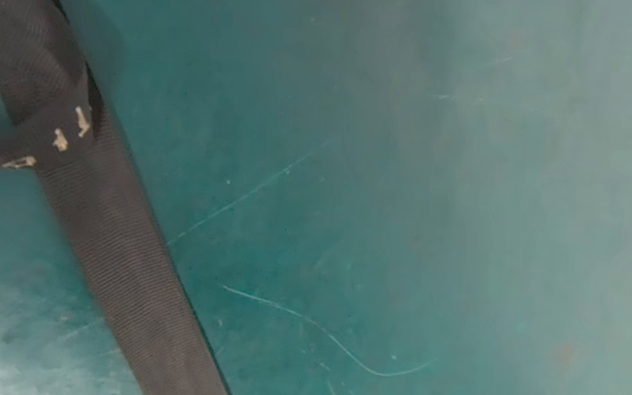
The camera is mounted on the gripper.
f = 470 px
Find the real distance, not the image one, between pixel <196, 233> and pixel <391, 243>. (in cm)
roughly 8.0cm
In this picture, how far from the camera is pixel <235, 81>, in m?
I'd estimate 0.158m.
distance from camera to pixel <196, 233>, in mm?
Its depth is about 153mm.
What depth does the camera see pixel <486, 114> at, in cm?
Its depth is about 21.1cm.
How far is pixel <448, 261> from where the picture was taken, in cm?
Estimated at 20.6cm.
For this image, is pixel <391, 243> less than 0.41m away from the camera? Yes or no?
Yes.
